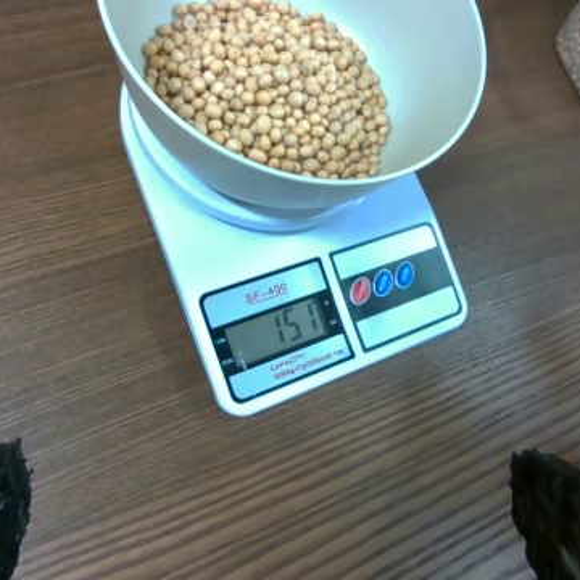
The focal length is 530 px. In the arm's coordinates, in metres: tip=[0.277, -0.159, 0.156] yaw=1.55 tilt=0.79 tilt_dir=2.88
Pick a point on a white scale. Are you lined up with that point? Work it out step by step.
White scale: at (319, 289)
Spot straight below the gripper: (198, 464)
Gap right in the image ≈ 0.056 m
Gap up in the image ≈ 0.086 m
Image right, in the arm's axes = (cos(yaw), sin(yaw)) = (cos(1.55), sin(1.55)) = (0.021, 1.000)
Image up, in the arm's axes = (-sin(yaw), cos(yaw)) = (-1.000, 0.021)
Move = gap right × image right + gap up × image up = 0.056 × (0.021, 1.000) + 0.086 × (-1.000, 0.021) = (-0.085, 0.058) m
Target = tip + move = (0.277, -0.159) + (-0.085, 0.058) = (0.192, -0.101) m
Distance to move = √((-0.085)² + 0.058²) = 0.103 m
Lined up (within 0.02 m)? 0.103 ≥ 0.02, so no
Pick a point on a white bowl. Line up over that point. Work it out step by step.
White bowl: at (419, 39)
Spot straight below the gripper: (198, 464)
Gap right in the image ≈ 0.094 m
Gap up in the image ≈ 0.206 m
Image right, in the arm's axes = (cos(yaw), sin(yaw)) = (cos(1.55), sin(1.55)) = (0.021, 1.000)
Image up, in the arm's axes = (-sin(yaw), cos(yaw)) = (-1.000, 0.021)
Move = gap right × image right + gap up × image up = 0.094 × (0.021, 1.000) + 0.206 × (-1.000, 0.021) = (-0.204, 0.098) m
Target = tip + move = (0.277, -0.159) + (-0.204, 0.098) = (0.073, -0.061) m
Distance to move = √((-0.204)² + 0.098²) = 0.226 m
Lined up before the move (within 0.02 m)? 0.226 ≥ 0.02, so no
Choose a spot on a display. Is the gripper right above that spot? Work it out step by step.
Display: at (290, 324)
Spot straight below the gripper: (198, 464)
Gap right in the image ≈ 0.041 m
Gap up in the image ≈ 0.067 m
Image right, in the arm's axes = (cos(yaw), sin(yaw)) = (cos(1.55), sin(1.55)) = (0.021, 1.000)
Image up, in the arm's axes = (-sin(yaw), cos(yaw)) = (-1.000, 0.021)
Move = gap right × image right + gap up × image up = 0.041 × (0.021, 1.000) + 0.067 × (-1.000, 0.021) = (-0.066, 0.042) m
Target = tip + move = (0.277, -0.159) + (-0.066, 0.042) = (0.211, -0.117) m
Distance to move = √((-0.066)² + 0.042²) = 0.078 m
Lined up (within 0.02 m)? 0.078 ≥ 0.02, so no
